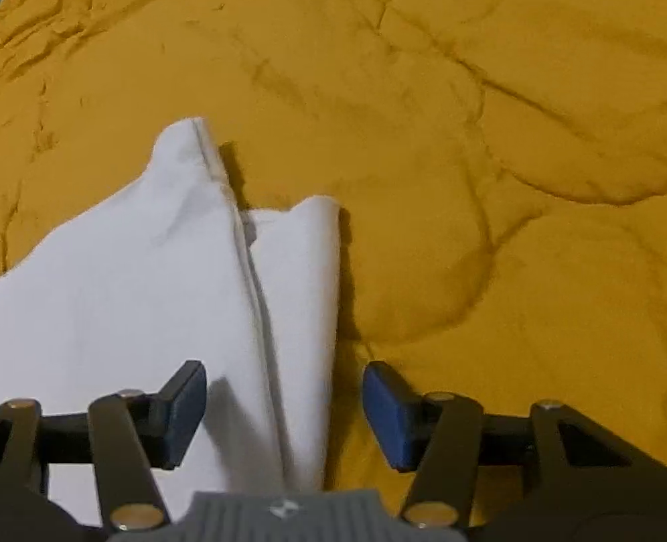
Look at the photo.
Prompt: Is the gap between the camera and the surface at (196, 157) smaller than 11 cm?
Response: No.

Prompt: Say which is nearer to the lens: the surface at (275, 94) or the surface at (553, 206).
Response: The surface at (553, 206).

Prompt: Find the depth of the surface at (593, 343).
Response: 12.5 cm.

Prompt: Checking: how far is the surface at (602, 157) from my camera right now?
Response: 15.8 cm.

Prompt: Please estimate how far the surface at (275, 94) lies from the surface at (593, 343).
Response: 21.0 cm.

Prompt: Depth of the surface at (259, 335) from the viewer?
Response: 15.4 cm.

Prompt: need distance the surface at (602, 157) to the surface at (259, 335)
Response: 13.3 cm.

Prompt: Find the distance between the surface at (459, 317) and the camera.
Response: 15.3 cm.

